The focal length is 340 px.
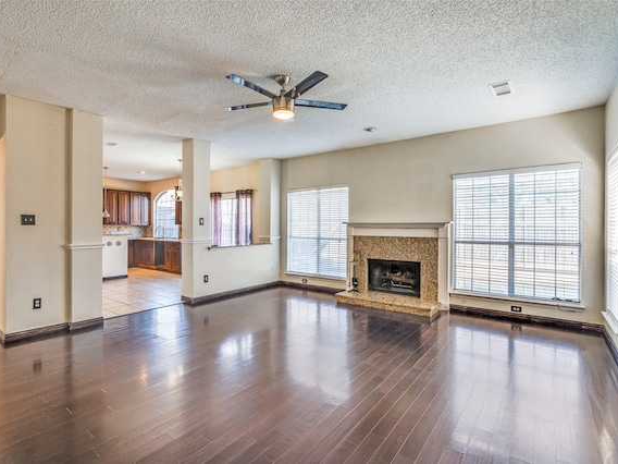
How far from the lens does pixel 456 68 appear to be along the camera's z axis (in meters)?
3.18

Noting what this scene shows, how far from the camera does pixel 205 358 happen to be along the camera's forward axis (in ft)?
11.0

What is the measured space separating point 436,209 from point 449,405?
3535 mm

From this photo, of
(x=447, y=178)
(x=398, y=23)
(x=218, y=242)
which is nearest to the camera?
(x=398, y=23)

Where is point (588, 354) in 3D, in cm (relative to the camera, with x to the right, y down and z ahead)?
(290, 127, 359)

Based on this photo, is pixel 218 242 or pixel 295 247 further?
pixel 218 242

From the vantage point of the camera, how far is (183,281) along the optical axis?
5946 millimetres

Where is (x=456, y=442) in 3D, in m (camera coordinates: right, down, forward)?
(0.91, 1.30, 2.11)

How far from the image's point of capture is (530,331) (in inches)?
171

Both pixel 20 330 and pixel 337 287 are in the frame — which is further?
pixel 337 287

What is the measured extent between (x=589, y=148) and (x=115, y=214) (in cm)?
1126

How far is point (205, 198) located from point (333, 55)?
3.74 meters

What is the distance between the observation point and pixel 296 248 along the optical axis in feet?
24.1

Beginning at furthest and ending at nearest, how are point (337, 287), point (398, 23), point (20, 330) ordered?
point (337, 287) > point (20, 330) > point (398, 23)

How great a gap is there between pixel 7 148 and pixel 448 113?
209 inches

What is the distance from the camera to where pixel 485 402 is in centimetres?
260

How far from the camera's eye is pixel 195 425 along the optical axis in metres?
2.24

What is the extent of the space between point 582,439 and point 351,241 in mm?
4372

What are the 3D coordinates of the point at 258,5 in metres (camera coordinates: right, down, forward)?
(-0.34, -1.52, 2.27)

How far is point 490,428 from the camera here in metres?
2.26

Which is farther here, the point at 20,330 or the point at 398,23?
the point at 20,330

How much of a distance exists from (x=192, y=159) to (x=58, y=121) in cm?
196

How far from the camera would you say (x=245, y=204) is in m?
8.28
